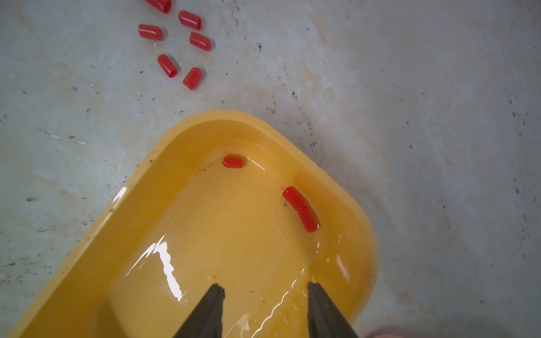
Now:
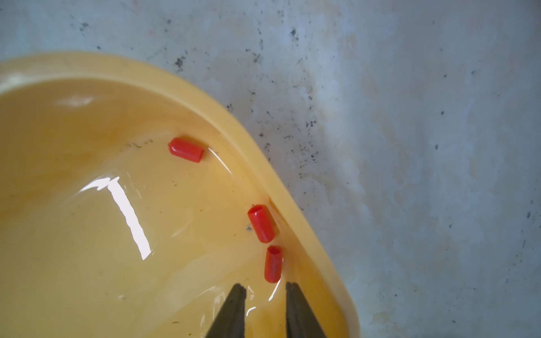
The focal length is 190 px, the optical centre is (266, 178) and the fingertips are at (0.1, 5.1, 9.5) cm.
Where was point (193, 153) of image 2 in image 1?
[237, 163]
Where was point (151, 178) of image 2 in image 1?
[215, 188]
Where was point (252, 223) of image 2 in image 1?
[287, 199]
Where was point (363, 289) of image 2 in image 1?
[381, 269]
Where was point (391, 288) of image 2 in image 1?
[407, 267]
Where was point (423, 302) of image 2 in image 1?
[441, 280]
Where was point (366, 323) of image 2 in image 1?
[392, 304]
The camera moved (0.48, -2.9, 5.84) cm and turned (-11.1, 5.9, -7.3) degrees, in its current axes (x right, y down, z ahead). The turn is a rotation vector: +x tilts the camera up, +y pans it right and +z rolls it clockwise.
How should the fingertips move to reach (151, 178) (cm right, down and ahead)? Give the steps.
Same point in image 1: (215, 188)
Lens distortion: small
With the camera's turn undone = (215, 188) rotated by (11.1, -5.9, 7.3) degrees = (194, 143)
Shift in x = 194 − 151 = 43 px
Pixels from centre = 194 − 266 = -72 px
Depth = (focal length × move right − pixels from centre × move ahead) / shift = (190 × 0.48 − (-72) × 5.84) / 43 = (91.2 − (-420.48)) / 43 = 511.68 / 43 = 11.9 cm
Right of the camera = (x − centre x) × depth / focal length = (151 − 266) × 11.9 / 190 = -7.2 cm
Down from the camera = (y − centre y) × depth / focal length = (178 − 178) × 11.9 / 190 = 0.0 cm
Offset = (right, down, depth) − fingertips = (-7.2, 0.0, 11.9) − (0.1, 5.1, 9.5) = (-7.3, -5.1, 2.4) cm
Between the fingers? no
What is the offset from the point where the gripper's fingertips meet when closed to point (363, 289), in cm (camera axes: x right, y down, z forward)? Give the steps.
Same point in image 1: (381, 269)
Lens distortion: small
With the camera's turn undone = (381, 269) rotated by (11.1, -5.9, 7.3) degrees = (340, 235)
Shift in y = 235 − 289 = -54 px
Pixels from centre = 235 − 178 = 57 px
Depth = (focal length × move down − pixels from centre × move ahead) / shift = (190 × (-2.9) − 57 × 5.84) / (-54) = (-551 − 332.88) / (-54) = -883.88 / (-54) = 16.4 cm
Right of the camera ≈ 8.4 cm
Down from the camera ≈ 8.9 cm
Offset = (right, down, depth) − fingertips = (8.4, 8.9, 16.4) − (0.1, 5.1, 9.5) = (8.3, 3.8, 6.9) cm
Between the fingers? no
